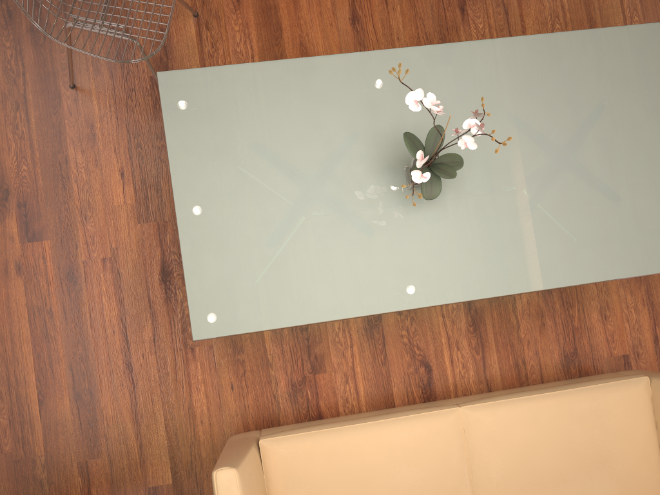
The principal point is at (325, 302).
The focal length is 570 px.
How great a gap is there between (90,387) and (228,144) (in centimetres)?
120

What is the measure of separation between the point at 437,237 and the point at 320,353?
2.60ft

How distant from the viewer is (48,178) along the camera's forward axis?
245 cm

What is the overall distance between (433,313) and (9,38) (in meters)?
2.21

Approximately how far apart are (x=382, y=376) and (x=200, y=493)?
925mm

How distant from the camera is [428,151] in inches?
72.8

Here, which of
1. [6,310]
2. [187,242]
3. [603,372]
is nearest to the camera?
[187,242]

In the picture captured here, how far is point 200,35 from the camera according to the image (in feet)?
8.36

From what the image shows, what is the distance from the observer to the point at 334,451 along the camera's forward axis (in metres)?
2.06

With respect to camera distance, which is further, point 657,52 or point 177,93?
point 657,52

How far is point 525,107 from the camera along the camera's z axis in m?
2.07

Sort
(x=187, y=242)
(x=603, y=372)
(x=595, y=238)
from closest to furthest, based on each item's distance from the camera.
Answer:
(x=187, y=242) → (x=595, y=238) → (x=603, y=372)

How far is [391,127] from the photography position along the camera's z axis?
79.4 inches

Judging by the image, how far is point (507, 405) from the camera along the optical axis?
2138mm

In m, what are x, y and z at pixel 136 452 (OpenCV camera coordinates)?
(-0.80, 0.63, 2.41)

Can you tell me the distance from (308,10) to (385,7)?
0.36m

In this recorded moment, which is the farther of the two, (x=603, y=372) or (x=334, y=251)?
(x=603, y=372)

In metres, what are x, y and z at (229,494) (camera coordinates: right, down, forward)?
(-0.28, 0.56, 1.66)

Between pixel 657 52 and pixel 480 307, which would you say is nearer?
pixel 657 52

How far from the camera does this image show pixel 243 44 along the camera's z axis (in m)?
2.56

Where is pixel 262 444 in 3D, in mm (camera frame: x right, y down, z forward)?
(-230, 514, 2064)

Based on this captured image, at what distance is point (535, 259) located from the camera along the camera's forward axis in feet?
6.67

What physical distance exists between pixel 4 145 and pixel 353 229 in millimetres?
1601
